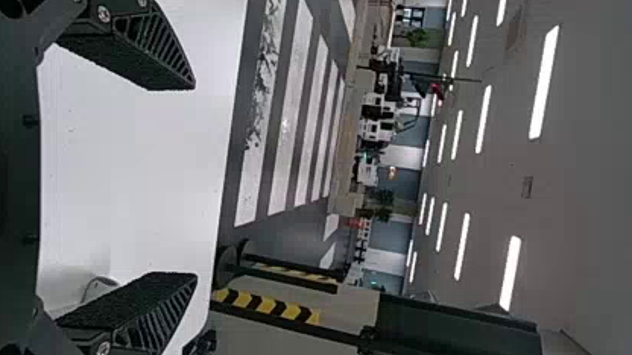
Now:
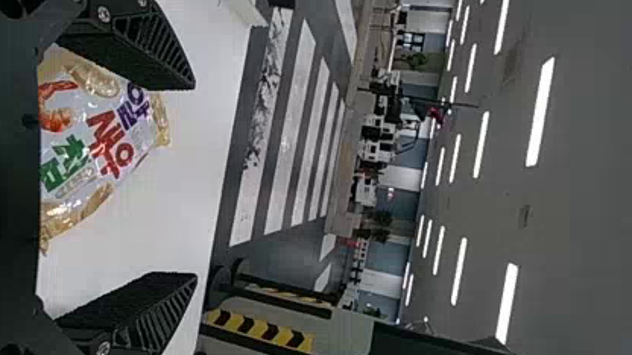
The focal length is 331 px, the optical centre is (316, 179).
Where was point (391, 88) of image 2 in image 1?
[391, 65]
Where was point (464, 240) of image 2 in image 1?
[466, 216]
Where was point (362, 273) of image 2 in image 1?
[366, 252]
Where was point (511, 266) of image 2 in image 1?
[514, 239]
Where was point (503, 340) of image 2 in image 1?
[506, 308]
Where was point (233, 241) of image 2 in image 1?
[238, 222]
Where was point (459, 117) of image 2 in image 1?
[461, 93]
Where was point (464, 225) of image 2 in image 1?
[467, 201]
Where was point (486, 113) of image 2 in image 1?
[489, 87]
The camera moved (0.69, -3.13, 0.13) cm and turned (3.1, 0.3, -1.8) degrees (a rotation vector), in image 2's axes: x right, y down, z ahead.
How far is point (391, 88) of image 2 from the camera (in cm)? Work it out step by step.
Match in image 1: (391, 65)
Lens distortion: small
With the camera's turn undone = (391, 65) rotated by (-3.1, -0.3, 1.8) degrees = (391, 87)
Parallax in y = 87 - 88 = -1 px, too small to triangulate
Depth by eye ~ 888.7 cm
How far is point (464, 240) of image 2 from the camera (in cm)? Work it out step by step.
Match in image 1: (466, 216)
Lens distortion: small
With the camera's turn undone = (466, 216) rotated by (-3.1, -0.3, 1.8) degrees = (464, 239)
Parallax in y = 239 - 240 = -1 px, too small to triangulate
Depth by eye ~ 612.8 cm
